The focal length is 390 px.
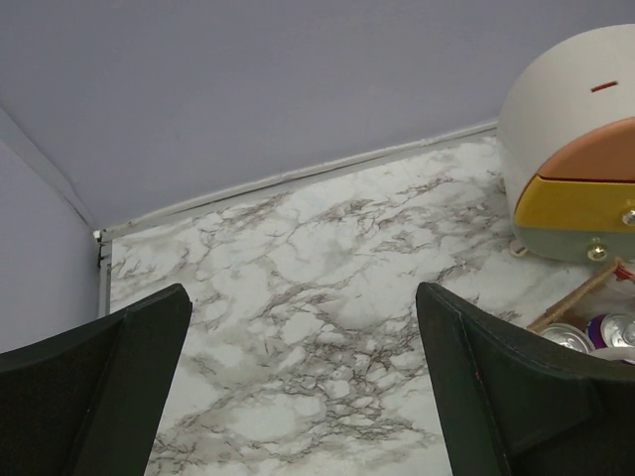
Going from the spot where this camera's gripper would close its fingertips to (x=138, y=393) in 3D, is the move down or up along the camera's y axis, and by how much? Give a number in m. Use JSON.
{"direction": "down", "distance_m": 0.024}

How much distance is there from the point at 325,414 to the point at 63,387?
16.86 inches

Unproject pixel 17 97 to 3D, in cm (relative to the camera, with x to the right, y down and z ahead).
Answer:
(-38.4, -18.4, 48.7)

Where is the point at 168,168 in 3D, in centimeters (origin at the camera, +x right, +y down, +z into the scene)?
(-24.8, -12.2, 62.8)

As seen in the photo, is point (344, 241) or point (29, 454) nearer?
point (29, 454)

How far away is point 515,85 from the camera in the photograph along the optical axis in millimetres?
504

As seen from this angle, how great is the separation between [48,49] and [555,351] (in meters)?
0.585

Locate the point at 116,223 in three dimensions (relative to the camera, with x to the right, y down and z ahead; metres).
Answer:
(-0.361, -0.035, 0.682)

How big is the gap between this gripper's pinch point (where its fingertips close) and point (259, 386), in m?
0.384

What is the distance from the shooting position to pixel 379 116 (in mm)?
665

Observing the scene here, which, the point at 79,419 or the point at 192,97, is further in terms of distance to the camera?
the point at 192,97

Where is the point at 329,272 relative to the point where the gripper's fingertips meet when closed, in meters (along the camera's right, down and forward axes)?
(0.020, 0.024, 0.427)

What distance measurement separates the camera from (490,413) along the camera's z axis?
0.086 m

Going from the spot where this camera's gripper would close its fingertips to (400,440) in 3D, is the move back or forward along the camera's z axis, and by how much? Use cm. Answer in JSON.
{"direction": "forward", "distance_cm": 29.1}

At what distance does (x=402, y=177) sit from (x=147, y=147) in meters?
0.414

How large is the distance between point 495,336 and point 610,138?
0.386 metres

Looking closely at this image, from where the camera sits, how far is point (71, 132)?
539mm

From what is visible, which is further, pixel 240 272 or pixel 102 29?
pixel 240 272

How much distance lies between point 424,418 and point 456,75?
53.2 centimetres

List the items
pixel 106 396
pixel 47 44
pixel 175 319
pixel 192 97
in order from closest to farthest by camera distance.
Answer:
pixel 106 396 < pixel 175 319 < pixel 47 44 < pixel 192 97

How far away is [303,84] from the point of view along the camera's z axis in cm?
58.1

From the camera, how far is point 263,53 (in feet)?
1.733

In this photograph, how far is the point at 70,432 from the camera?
8.0 centimetres

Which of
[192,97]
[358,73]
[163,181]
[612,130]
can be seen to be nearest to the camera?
[612,130]

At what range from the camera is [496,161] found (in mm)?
673

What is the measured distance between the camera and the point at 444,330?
0.115 meters

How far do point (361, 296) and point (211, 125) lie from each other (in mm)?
342
